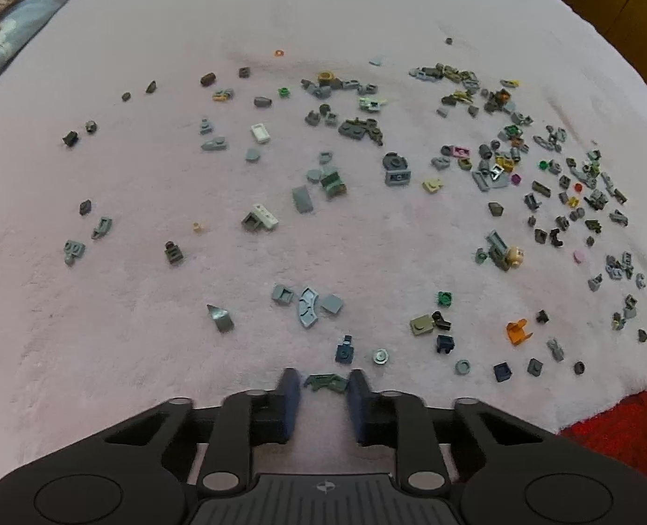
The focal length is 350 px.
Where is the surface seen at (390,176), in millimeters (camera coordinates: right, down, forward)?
(40, -52, 200)

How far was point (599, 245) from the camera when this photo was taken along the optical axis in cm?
20.7

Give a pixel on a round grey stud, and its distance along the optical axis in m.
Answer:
(380,356), 0.161 m

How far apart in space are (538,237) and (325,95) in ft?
0.578

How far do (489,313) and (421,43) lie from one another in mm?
270

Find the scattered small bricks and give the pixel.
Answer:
[481,171]

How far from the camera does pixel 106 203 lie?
0.606 feet

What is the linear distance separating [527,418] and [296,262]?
0.152 meters

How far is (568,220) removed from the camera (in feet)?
0.697

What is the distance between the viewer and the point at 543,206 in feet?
0.699

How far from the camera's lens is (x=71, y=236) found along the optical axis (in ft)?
0.572

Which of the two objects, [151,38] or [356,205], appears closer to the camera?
[356,205]

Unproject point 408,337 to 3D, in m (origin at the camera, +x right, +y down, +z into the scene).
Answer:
(0.042, 0.037, 0.166)

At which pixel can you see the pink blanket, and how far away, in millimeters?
(84,349), 149 millimeters

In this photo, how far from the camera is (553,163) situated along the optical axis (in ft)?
0.749

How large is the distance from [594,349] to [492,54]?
31.6cm

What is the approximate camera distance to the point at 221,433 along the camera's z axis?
0.074m

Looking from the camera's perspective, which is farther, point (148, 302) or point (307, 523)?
point (148, 302)

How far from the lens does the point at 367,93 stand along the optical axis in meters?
0.240
